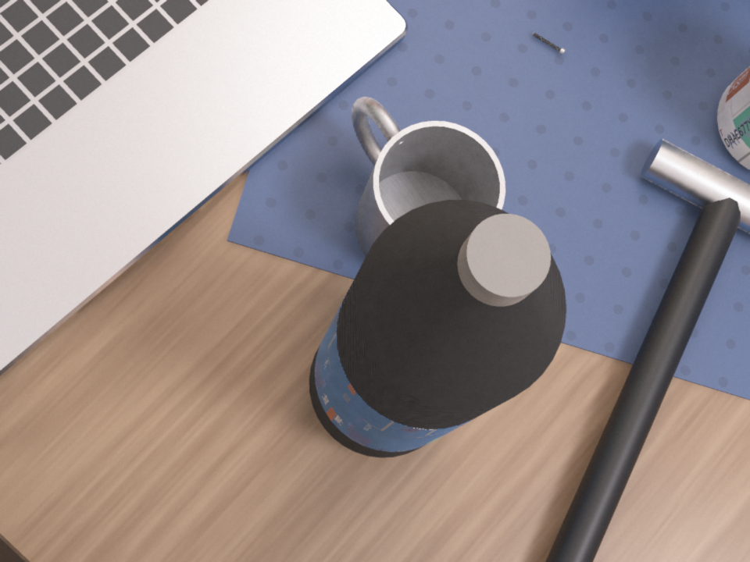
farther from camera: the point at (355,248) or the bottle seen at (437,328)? point at (355,248)
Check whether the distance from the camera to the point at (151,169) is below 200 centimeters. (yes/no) yes
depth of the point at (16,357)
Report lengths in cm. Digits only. 68.2
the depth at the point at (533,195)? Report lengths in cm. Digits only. 75.9
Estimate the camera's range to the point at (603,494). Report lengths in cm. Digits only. 69.6
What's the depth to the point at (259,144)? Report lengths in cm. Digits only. 73.0
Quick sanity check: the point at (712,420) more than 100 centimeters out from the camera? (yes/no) no
